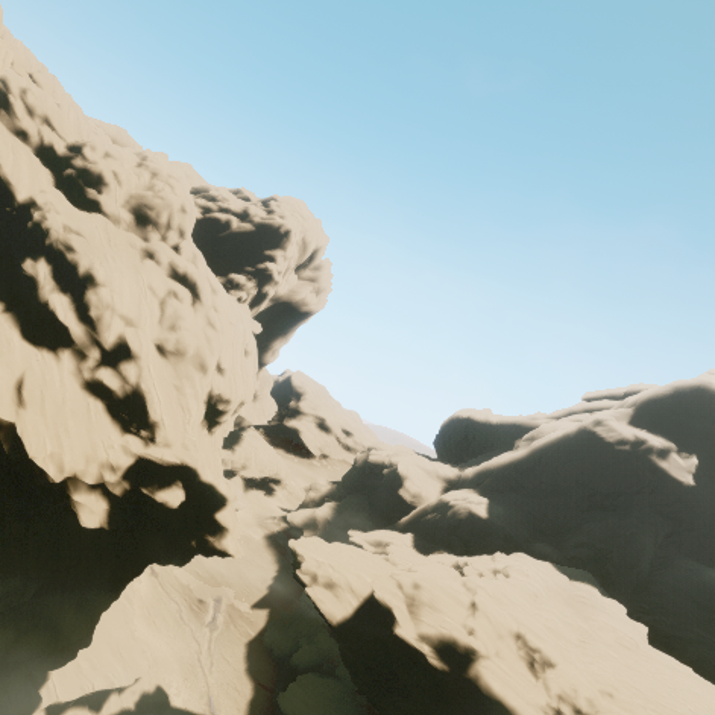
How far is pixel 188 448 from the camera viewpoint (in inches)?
1312

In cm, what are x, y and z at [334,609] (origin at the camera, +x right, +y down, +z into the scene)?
(-194, 2013, 3735)

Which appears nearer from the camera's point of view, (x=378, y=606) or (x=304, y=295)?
(x=378, y=606)

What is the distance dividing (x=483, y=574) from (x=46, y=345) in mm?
42050

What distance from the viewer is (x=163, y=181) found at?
4745 cm

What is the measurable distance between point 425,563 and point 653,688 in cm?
1852

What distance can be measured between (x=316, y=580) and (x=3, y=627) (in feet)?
73.7

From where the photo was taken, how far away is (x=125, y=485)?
2959 cm

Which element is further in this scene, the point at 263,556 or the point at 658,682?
the point at 263,556

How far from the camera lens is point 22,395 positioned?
27.7 meters

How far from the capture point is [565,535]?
61644 millimetres

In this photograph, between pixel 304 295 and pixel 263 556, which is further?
pixel 304 295

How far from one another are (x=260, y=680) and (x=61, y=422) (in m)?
35.4

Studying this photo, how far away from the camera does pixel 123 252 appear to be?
3972 cm

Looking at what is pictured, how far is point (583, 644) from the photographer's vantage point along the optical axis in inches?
1558

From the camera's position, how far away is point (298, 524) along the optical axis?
71396 millimetres

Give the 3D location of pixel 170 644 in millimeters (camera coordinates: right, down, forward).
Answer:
(-19250, 29476, 46051)

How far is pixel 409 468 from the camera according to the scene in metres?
73.0

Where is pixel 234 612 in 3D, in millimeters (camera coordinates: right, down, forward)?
(-14625, 30105, 53954)

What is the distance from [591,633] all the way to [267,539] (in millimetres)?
43960

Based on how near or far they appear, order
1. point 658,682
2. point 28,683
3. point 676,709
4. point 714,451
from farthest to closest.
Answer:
point 714,451 → point 658,682 → point 676,709 → point 28,683

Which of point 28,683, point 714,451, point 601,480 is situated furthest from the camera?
point 714,451

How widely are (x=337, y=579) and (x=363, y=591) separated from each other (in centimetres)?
237
